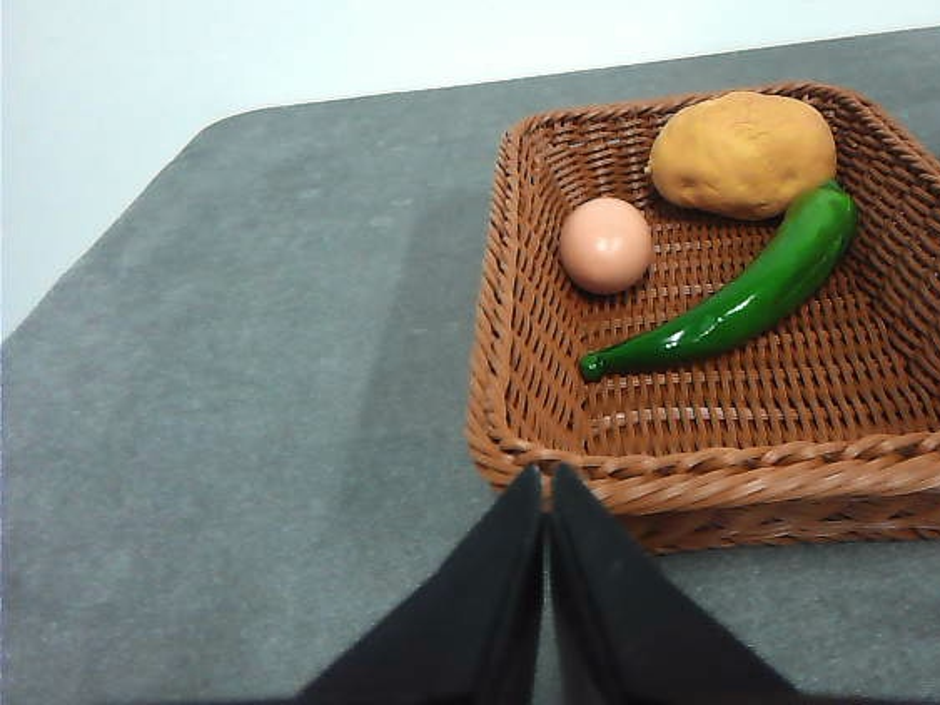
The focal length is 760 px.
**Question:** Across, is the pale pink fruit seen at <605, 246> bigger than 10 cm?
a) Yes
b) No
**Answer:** b

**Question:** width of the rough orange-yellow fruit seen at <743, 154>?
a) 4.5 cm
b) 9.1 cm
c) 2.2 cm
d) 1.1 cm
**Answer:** b

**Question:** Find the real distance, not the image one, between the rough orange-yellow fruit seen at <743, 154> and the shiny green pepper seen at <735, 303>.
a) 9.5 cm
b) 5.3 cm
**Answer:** a

